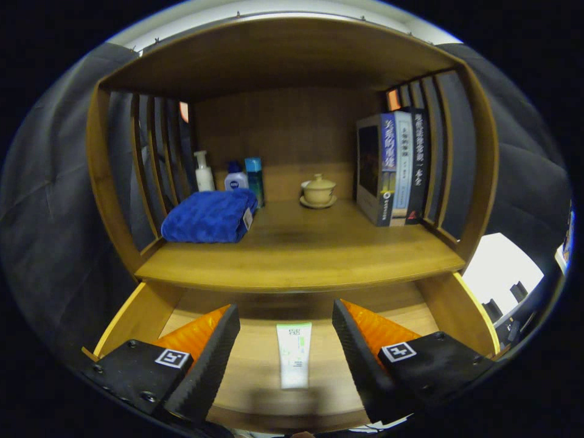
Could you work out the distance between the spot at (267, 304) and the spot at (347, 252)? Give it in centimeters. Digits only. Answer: 19.1
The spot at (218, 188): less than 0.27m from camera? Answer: no
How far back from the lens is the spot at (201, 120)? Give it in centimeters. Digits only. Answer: 46.3
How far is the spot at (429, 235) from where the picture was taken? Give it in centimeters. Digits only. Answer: 32.7
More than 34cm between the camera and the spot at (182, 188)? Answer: yes
